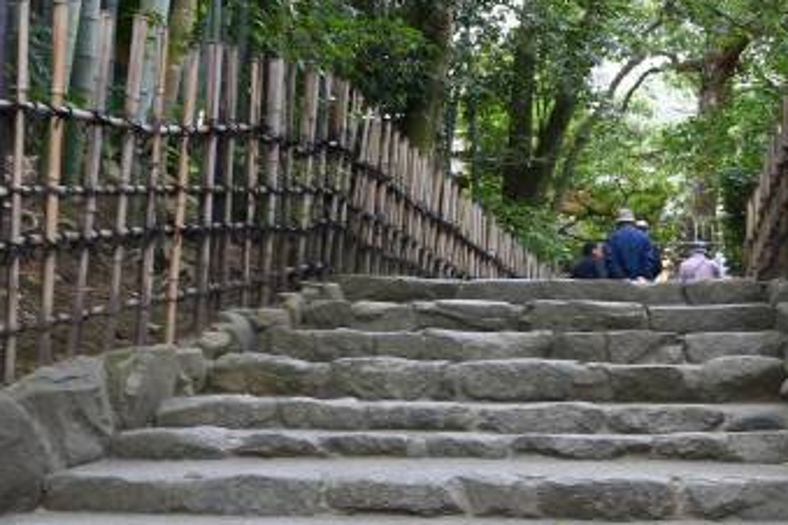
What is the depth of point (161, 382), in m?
5.01
